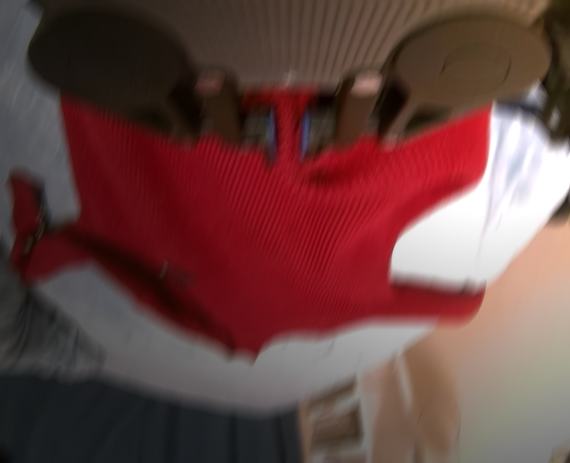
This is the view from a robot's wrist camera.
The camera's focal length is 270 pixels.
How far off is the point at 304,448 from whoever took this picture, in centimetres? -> Around 104.2 centimetres.
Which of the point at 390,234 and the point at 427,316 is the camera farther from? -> I think the point at 427,316.
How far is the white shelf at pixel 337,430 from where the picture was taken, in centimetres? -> The depth is 95.7 centimetres.
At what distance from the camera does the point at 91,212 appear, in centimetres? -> I'd estimate 24.8 centimetres.
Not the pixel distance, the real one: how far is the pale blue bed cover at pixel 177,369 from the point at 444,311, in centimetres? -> They're about 74.3 centimetres apart.
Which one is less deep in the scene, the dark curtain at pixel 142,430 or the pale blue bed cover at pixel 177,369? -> The pale blue bed cover is closer to the camera.
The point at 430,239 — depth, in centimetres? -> 30.4 centimetres or so.
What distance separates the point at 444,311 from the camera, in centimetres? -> The point at 444,311 sits about 37.9 centimetres away.
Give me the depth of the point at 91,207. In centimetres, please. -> Looks like 24.3 centimetres.
